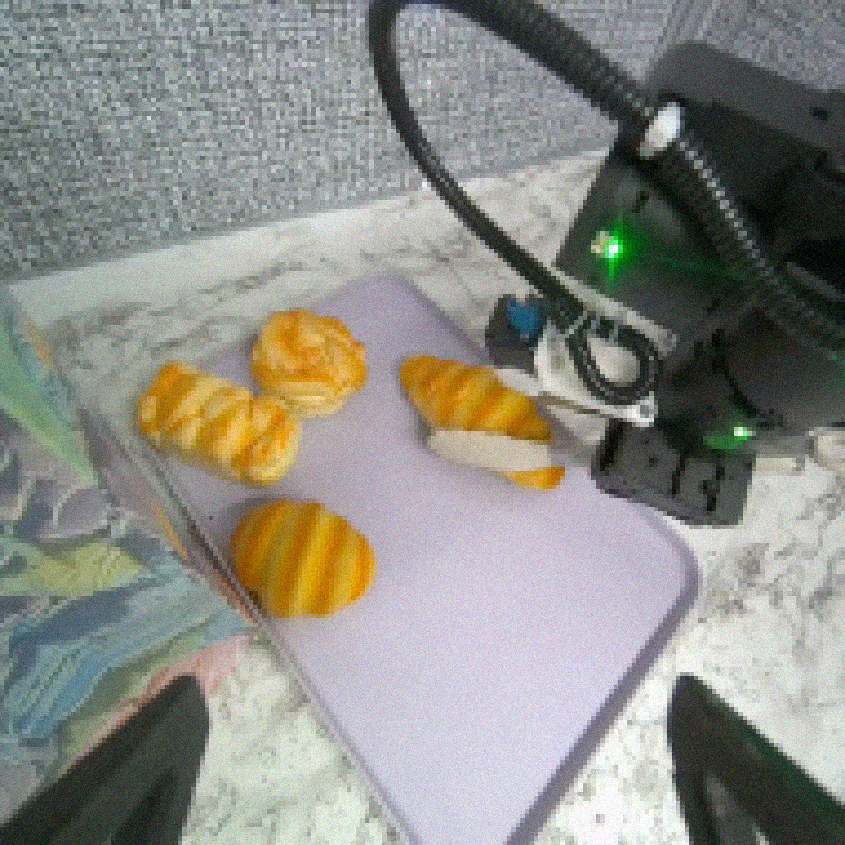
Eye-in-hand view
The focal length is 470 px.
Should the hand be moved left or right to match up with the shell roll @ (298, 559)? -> I'd say left.
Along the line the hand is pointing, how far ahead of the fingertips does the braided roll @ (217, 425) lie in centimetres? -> About 22.3 cm, forward only.
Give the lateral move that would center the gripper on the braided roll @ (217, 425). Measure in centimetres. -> Close to 14.0 cm to the left.
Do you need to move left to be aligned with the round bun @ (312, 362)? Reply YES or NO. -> YES
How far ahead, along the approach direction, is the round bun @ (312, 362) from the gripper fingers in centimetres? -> About 28.0 cm along the axis.
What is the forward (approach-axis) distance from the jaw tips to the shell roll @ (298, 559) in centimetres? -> The shell roll @ (298, 559): 15.7 cm.
